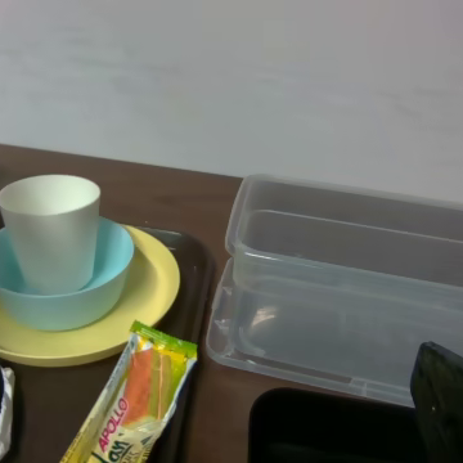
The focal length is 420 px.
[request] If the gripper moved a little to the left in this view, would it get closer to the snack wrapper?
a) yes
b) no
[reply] a) yes
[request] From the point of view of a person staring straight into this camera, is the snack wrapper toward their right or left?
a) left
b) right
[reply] b) right
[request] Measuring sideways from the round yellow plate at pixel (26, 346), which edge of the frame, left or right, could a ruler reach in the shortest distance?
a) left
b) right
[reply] a) left
